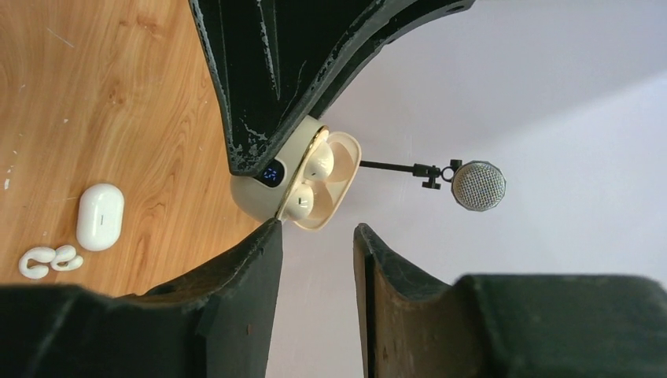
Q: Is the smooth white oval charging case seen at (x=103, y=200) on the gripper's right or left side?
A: Left.
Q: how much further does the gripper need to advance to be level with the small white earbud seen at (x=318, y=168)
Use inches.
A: 0.6 in.
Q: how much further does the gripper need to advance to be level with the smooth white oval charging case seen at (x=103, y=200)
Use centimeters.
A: 11.7 cm.
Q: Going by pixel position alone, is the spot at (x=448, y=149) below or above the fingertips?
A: Above.
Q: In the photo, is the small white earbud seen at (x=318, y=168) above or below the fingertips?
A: Above.
